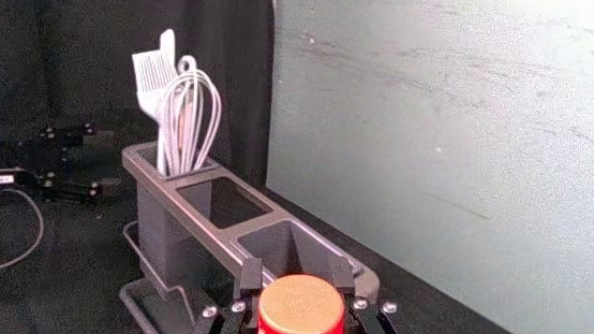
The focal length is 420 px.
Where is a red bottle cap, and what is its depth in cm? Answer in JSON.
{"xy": [299, 317], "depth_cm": 12.0}
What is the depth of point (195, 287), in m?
0.38
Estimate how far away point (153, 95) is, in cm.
33.6
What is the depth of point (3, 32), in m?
0.77
